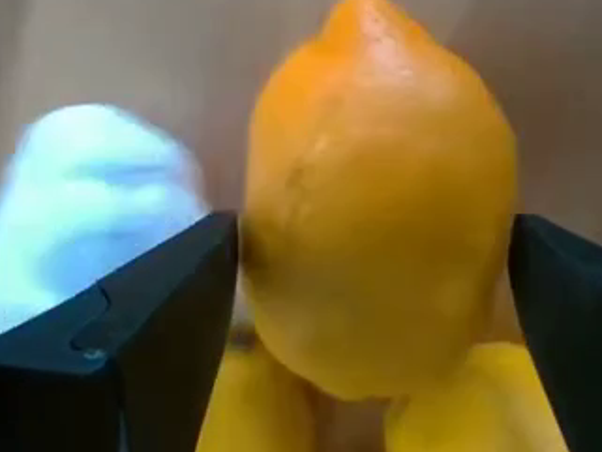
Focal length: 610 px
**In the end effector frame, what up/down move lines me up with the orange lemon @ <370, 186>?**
I'd say 1.6 cm up.

